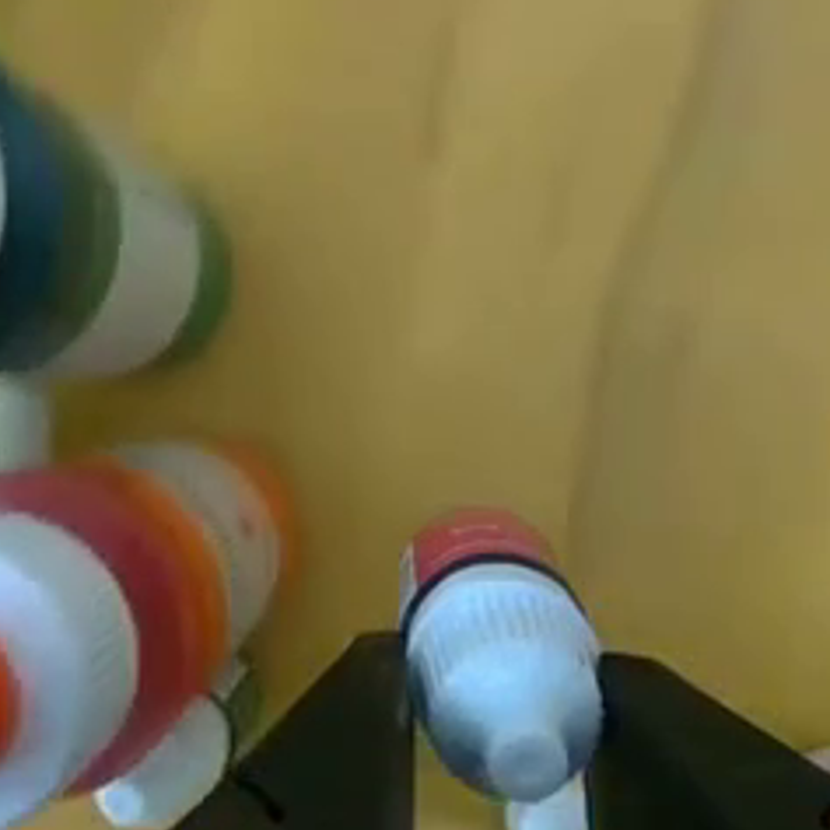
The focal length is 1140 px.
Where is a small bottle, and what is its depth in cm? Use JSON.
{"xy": [506, 646], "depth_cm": 9.7}
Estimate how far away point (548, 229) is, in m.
0.185
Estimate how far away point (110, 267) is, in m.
0.129
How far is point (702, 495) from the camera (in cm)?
18.8
